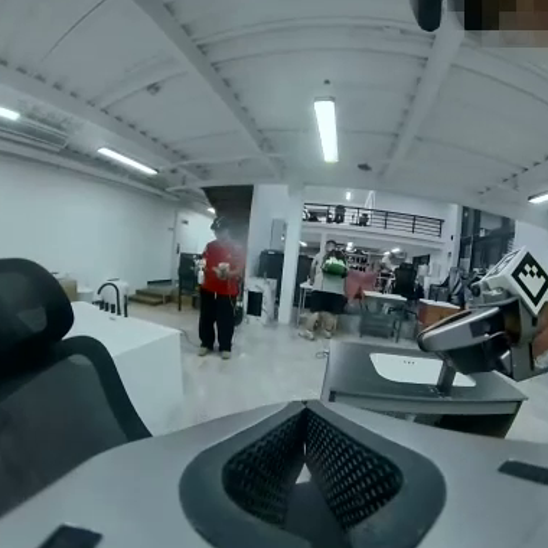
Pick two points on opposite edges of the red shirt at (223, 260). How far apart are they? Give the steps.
Physical span ~ 54.9 cm
Edges: (217, 293), (227, 242)
Apparent span = sqrt((227 - 217)**2 + (293 - 242)**2) = 52 px
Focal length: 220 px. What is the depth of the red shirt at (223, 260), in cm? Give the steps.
Distance from the camera = focal length * physical span / apparent span = 220 * 54.9 / 52 = 232.3 cm
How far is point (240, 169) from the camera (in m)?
3.816
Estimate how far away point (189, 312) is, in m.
3.970
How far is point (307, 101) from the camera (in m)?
1.902
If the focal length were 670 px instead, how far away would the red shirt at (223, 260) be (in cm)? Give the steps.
Distance from the camera = focal length * physical span / apparent span = 670 * 54.9 / 52 = 707.4 cm
